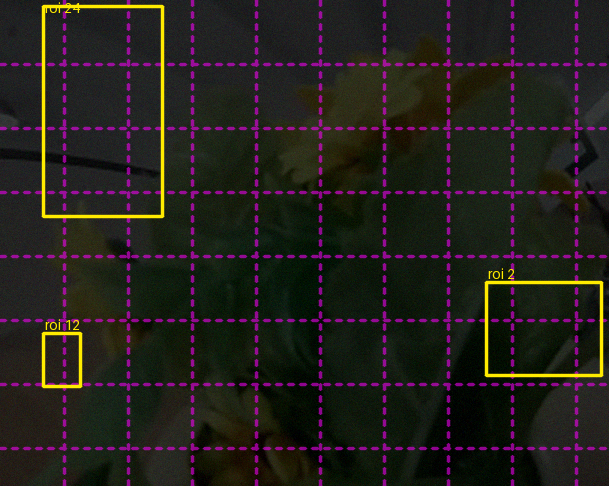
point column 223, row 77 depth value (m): 5.01
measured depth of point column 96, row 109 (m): 4.91
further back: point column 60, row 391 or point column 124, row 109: point column 124, row 109
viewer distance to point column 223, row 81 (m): 5.10
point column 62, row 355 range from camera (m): 0.29
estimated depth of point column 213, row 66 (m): 4.78
